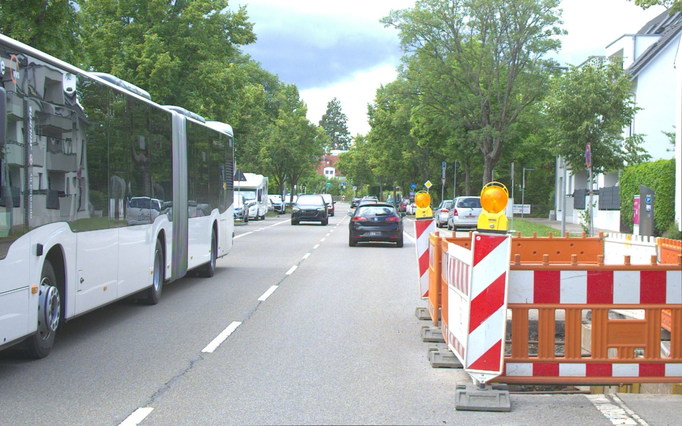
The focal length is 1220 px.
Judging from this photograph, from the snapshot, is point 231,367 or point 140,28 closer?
point 231,367

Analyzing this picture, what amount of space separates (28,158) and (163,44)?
1502 inches

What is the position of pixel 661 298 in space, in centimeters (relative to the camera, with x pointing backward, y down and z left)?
(-916, 67, -243)

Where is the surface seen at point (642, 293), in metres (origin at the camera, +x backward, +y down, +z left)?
(-9.17, 0.63, -2.29)

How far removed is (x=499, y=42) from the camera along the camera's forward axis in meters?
74.7

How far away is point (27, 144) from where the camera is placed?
9.64m

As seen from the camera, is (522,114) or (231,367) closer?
(231,367)

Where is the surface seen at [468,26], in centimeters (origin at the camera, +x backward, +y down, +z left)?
(-6752, -1005, -719)

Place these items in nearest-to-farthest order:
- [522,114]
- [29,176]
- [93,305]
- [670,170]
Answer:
[29,176], [93,305], [670,170], [522,114]

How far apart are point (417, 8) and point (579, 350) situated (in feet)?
189

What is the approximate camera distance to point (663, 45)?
60.3 metres

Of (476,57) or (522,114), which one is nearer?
(476,57)

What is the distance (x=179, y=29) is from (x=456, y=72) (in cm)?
2317

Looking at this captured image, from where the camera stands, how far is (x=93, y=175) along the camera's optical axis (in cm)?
1690

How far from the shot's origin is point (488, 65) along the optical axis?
238 ft

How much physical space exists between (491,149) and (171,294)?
205ft

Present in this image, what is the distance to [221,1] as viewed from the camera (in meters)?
48.7

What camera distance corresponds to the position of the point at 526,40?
6795cm

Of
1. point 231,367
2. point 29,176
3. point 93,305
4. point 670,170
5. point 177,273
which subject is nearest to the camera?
point 29,176

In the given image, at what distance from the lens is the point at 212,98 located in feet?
162

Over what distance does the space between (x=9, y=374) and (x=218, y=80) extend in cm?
3820

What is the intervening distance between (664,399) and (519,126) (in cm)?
6058

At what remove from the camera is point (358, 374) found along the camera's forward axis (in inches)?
426
